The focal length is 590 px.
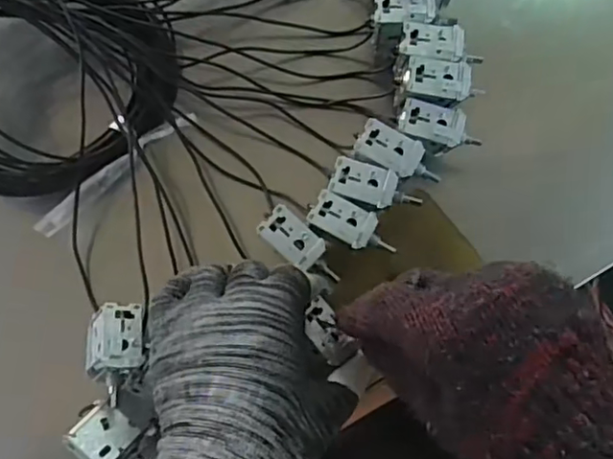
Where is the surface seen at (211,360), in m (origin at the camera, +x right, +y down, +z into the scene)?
(-0.046, 0.065, 0.293)

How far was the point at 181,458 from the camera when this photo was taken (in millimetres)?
282

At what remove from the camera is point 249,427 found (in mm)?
280

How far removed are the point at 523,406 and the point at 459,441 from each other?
0.036m

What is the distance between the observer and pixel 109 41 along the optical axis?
41.3 centimetres

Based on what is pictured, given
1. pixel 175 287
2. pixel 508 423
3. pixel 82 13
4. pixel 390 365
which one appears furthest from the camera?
pixel 82 13

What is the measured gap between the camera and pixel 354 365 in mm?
331

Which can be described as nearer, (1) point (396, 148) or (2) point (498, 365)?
(2) point (498, 365)

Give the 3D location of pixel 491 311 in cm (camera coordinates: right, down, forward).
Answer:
(7.9, 3.5, 24.3)

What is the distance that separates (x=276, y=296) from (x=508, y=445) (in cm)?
13.3

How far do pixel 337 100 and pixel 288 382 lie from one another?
220mm

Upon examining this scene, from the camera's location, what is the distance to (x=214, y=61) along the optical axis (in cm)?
42.2

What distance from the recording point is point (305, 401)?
0.981 feet

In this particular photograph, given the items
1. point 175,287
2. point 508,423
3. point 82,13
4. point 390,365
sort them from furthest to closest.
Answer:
1. point 82,13
2. point 175,287
3. point 390,365
4. point 508,423

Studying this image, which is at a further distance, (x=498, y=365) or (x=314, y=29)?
(x=314, y=29)

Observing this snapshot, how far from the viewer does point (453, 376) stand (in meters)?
0.236

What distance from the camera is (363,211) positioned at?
348mm

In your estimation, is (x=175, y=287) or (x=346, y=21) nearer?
(x=175, y=287)

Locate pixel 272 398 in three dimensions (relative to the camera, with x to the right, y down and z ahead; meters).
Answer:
(-0.016, 0.081, 0.283)

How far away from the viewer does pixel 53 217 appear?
407 millimetres

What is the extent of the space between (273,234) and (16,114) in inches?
10.47

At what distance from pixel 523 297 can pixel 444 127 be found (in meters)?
0.137

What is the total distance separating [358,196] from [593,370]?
16.1cm
